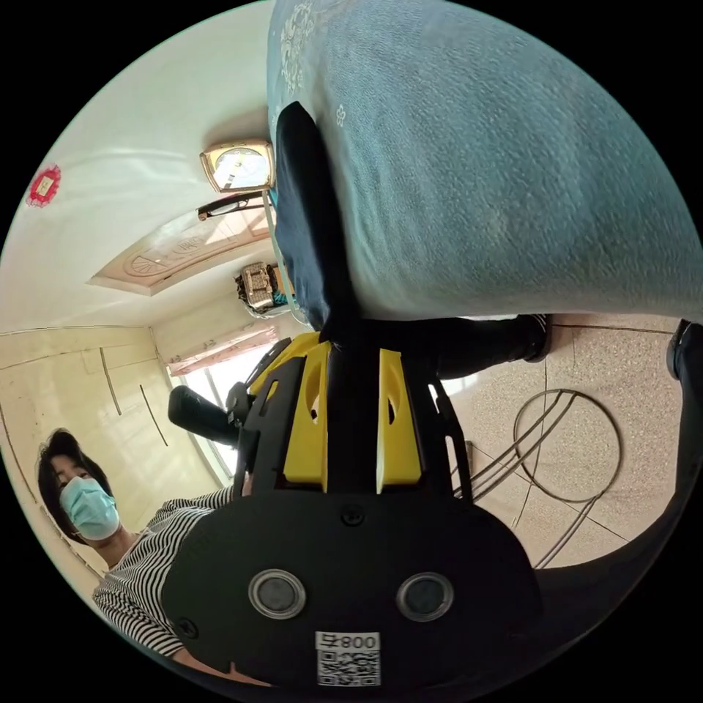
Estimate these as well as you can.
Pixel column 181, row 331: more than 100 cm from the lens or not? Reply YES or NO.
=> YES
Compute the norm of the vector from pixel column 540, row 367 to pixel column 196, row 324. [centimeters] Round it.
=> Around 436 cm, point to point.
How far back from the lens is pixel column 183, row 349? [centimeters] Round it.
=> Depth: 305 cm.
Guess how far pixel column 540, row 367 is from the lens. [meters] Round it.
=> 0.56 m from the camera.
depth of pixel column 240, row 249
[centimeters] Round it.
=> About 210 cm from the camera.
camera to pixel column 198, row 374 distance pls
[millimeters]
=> 3414 mm or so.
